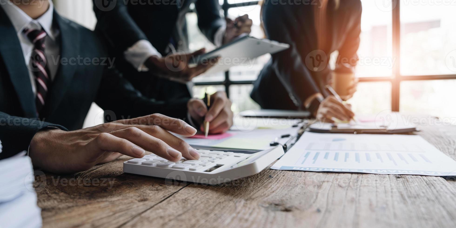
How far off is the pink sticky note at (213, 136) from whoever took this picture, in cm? Approximately 66.1 centimeters.
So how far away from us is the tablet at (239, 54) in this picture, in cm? Approximately 75.9 centimeters.
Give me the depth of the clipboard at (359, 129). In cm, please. Approximately 68.5 centimeters.
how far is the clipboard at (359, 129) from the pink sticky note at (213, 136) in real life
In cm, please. Approximately 32.9 centimeters.
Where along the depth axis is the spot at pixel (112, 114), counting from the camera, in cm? Approximately 88.8 centimeters.
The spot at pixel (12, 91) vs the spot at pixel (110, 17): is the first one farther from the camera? No.
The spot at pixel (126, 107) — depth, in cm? Approximately 85.0 centimeters.
